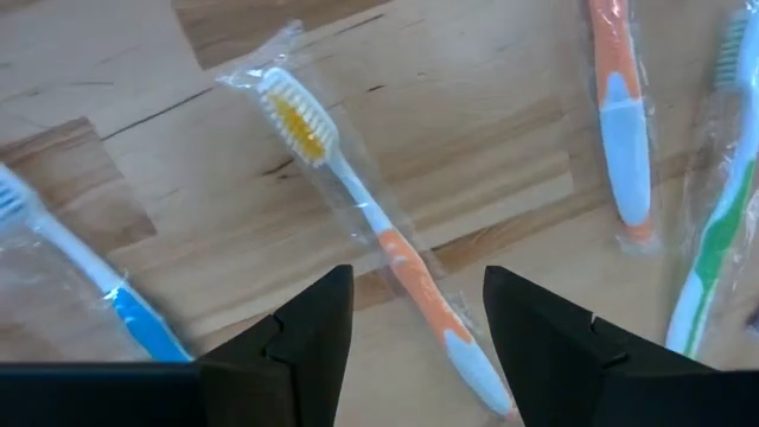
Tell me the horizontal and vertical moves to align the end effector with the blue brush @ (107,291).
left by 4 inches, then down by 1 inch
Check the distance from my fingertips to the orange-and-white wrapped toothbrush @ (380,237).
~2 inches
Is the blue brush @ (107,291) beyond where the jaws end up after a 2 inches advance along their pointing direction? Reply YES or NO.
NO
